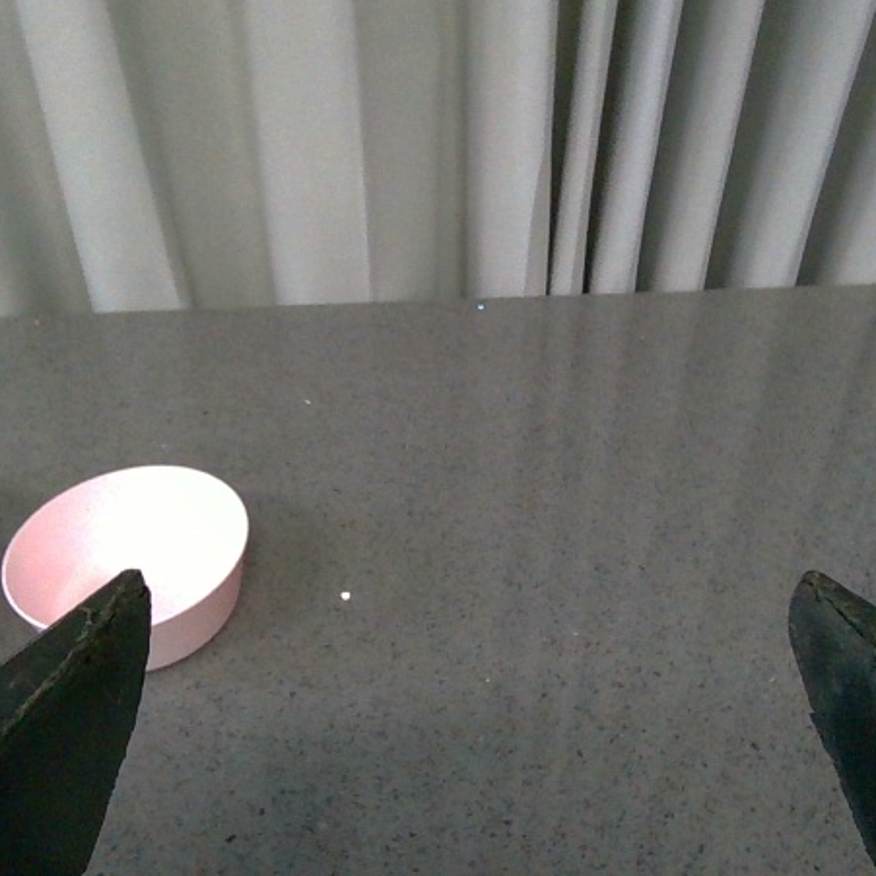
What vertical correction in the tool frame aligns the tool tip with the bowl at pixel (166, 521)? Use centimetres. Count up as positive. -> -19.9
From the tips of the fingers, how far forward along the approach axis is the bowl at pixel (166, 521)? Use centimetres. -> 27.3
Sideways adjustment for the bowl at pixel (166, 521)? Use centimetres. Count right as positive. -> -14.5
